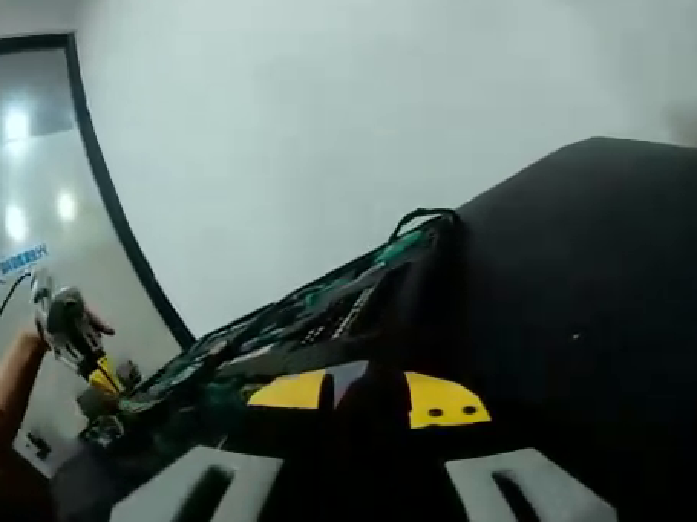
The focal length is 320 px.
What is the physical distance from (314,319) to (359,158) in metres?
0.390

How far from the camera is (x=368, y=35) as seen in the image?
0.474 m

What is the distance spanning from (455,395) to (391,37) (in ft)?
1.862

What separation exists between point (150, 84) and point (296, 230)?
64.7cm

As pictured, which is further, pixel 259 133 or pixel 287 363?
pixel 259 133

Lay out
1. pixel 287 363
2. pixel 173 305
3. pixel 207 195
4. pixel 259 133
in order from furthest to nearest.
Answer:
pixel 173 305
pixel 207 195
pixel 259 133
pixel 287 363

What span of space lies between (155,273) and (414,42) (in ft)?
3.461

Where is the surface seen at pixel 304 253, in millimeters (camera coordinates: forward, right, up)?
(711, -98, 16)

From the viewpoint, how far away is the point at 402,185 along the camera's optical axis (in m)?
0.565

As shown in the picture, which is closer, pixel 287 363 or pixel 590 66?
pixel 287 363

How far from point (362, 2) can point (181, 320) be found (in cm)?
108.8

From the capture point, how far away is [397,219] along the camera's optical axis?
594 millimetres

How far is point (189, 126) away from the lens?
0.711 m

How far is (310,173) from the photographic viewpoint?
24.75 inches

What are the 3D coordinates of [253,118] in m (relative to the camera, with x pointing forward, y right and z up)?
(0.630, -0.211, 0.301)

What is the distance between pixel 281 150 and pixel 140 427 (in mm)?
563

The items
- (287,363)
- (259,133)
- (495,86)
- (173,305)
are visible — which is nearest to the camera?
(287,363)

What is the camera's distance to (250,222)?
73.9 centimetres

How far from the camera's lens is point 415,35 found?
44.4 centimetres

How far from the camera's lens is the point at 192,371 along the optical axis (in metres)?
0.340

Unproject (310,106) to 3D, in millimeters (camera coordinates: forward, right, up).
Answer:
(571, -78, 296)

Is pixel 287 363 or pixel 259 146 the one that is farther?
pixel 259 146

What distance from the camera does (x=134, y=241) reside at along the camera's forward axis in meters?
0.981
